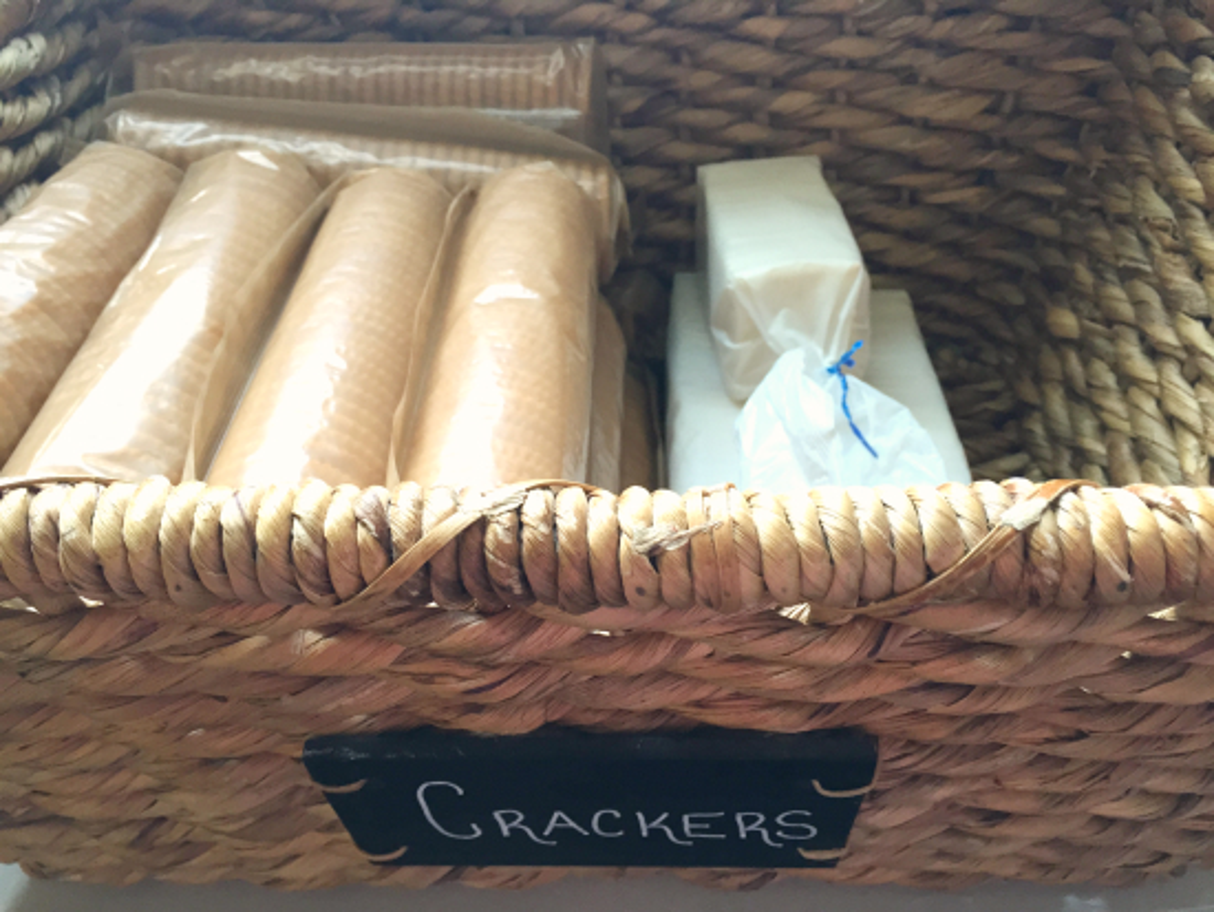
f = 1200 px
Question: is the white plastic bag at (778, 266) over 30mm wide
Answer: Yes

Question: How far does the white plastic bag at (778, 266) lie from the point of view of this shot, in millimetres? Number only.
Answer: 386

Question: Give an estimate of the overall length of the plastic-wrapped cracker package at (367, 144). Measure in millimetres. Number only.
Answer: 181

